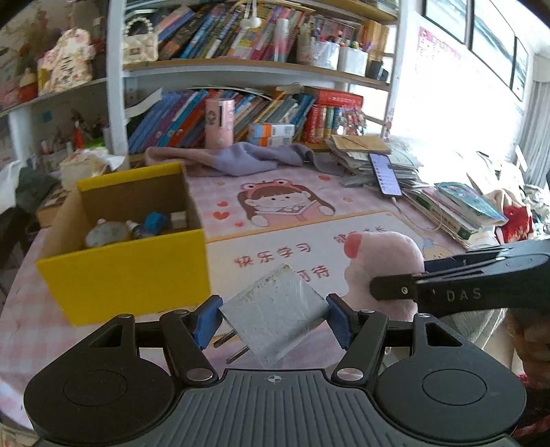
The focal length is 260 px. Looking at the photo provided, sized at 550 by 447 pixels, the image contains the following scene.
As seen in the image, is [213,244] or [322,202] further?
[322,202]

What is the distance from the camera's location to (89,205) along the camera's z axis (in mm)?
389

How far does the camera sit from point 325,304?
5.06 inches

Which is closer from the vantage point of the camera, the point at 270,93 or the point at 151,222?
the point at 151,222

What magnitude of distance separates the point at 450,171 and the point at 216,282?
1401 millimetres

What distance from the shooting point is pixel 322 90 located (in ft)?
2.709

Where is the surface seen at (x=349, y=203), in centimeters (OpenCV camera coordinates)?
(18.2, -8.5, 61.4)

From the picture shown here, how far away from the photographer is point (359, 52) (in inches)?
25.91

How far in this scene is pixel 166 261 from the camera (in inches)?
10.54

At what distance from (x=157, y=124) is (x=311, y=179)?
0.502 metres

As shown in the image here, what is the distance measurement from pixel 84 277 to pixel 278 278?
0.781 feet

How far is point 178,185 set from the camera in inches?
17.84

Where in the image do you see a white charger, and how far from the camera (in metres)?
(275, 315), 0.123 metres

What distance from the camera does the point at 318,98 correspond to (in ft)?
2.750

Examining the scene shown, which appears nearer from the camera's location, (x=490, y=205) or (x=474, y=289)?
(x=474, y=289)

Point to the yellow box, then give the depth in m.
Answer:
(127,271), 0.252 m

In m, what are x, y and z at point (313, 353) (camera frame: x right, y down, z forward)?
(0.045, 0.141, 0.288)

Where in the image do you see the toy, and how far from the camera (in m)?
(384,261), 0.194 m

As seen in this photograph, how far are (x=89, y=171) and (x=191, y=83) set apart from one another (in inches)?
20.83

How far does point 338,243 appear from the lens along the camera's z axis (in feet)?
1.549
